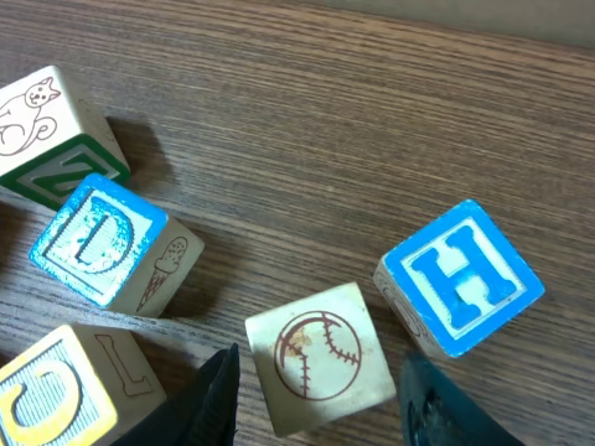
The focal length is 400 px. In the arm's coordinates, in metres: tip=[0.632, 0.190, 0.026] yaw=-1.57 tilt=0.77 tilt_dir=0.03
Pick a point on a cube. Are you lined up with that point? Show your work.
Cube: pixel (325, 377)
Going straight down, the gripper lands at: (318, 369)
Gap right in the image: about 0.001 m
Gap up in the image: about -0.002 m
Image right, in the arm's axes = (cos(yaw), sin(yaw)) = (cos(-1.57), sin(-1.57)) = (0.001, -1.000)
Image up, in the arm's axes = (-sin(yaw), cos(yaw)) = (1.000, 0.001)
Move = gap right * image right + gap up * image up = 0.001 * (0.001, -1.000) + (-0.002) * (1.000, 0.001) = (-0.002, -0.001) m
New position = tip + move = (0.632, 0.190) + (-0.002, -0.001) = (0.630, 0.189) m
Length of the move = sqrt((-0.002)^2 + (-0.001)^2) = 0.002 m
Lined up (within 0.02 m)? 0.002 < 0.02, so yes
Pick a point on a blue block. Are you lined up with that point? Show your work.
Blue block: pixel (467, 283)
Going straight down, the gripper lands at: (318, 369)
Gap right in the image: about 0.037 m
Gap up in the image: about 0.021 m
Image right, in the arm's axes = (cos(yaw), sin(yaw)) = (cos(-1.57), sin(-1.57)) = (0.001, -1.000)
Image up, in the arm's axes = (-sin(yaw), cos(yaw)) = (1.000, 0.001)
Move = gap right * image right + gap up * image up = 0.037 * (0.001, -1.000) + 0.021 * (1.000, 0.001) = (0.021, -0.037) m
New position = tip + move = (0.632, 0.190) + (0.021, -0.037) = (0.653, 0.153) m
Length of the move = sqrt(0.021^2 + (-0.037)^2) = 0.043 m
Lined up (within 0.02 m)? 0.043 >= 0.02, so no
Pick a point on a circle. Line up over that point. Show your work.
Circle: pixel (319, 346)
Going straight down, the gripper lands at: (318, 369)
Gap right in the image: about 0.000 m
Gap up in the image: about 0.005 m
Image right, in the arm's axes = (cos(yaw), sin(yaw)) = (cos(-1.57), sin(-1.57)) = (0.001, -1.000)
Image up, in the arm's axes = (-sin(yaw), cos(yaw)) = (1.000, 0.001)
Move = gap right * image right + gap up * image up = 0.000 * (0.001, -1.000) + 0.005 * (1.000, 0.001) = (0.005, 0.000) m
New position = tip + move = (0.632, 0.190) + (0.005, 0.000) = (0.637, 0.190) m
Length of the move = sqrt(0.005^2 + 0.000^2) = 0.005 m
Lined up already (within 0.02 m)? 0.005 < 0.02, so yes
